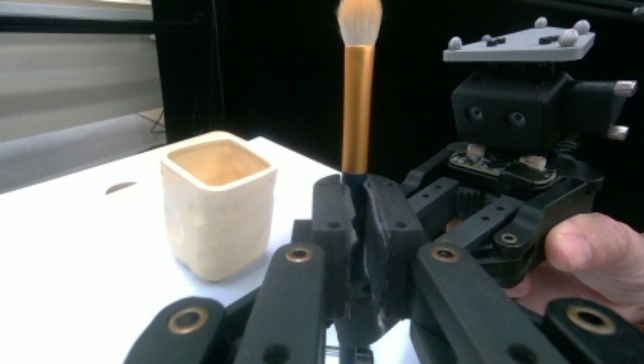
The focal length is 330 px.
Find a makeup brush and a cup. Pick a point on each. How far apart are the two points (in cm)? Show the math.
Makeup brush: pixel (360, 43), depth ≈ 8.9 cm
Cup: pixel (224, 238), depth ≈ 28.3 cm
Offset in the image plane ≈ 12.8 cm
Depth offset = 28.3 - 8.9 = 19.4 cm
Distance = sqrt(offset in the image plane^2 + depth offset^2) = sqrt(12.8^2 + 19.4^2) = 23.2 cm
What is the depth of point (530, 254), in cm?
12.3
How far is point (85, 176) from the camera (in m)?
0.45
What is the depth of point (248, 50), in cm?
131.0
